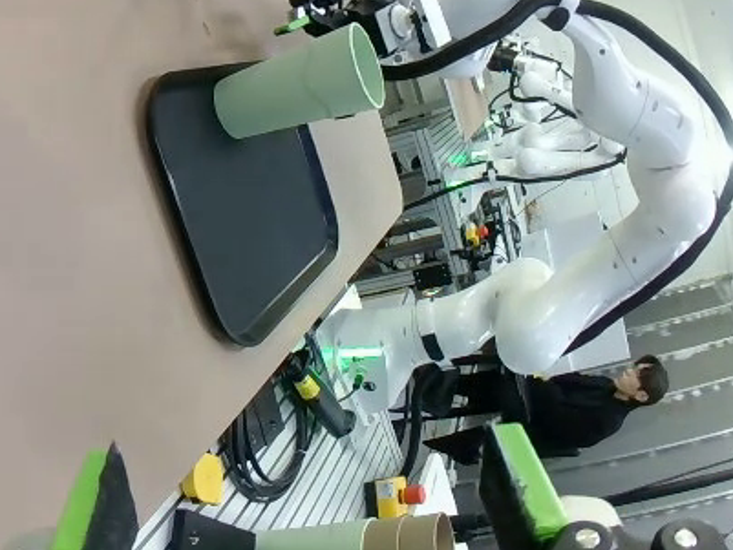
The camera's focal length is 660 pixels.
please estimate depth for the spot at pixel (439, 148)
The spot at pixel (439, 148) sits about 107.0 inches away.
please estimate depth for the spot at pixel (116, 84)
The spot at pixel (116, 84) sits about 19.5 inches away.
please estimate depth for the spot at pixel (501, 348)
The spot at pixel (501, 348) sits about 41.7 inches away.
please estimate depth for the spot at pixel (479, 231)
The spot at pixel (479, 231) sits about 107.3 inches away.
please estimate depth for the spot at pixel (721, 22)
The spot at pixel (721, 22) sits about 153.5 inches away.
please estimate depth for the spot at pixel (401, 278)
The spot at pixel (401, 278) sits about 106.4 inches away.
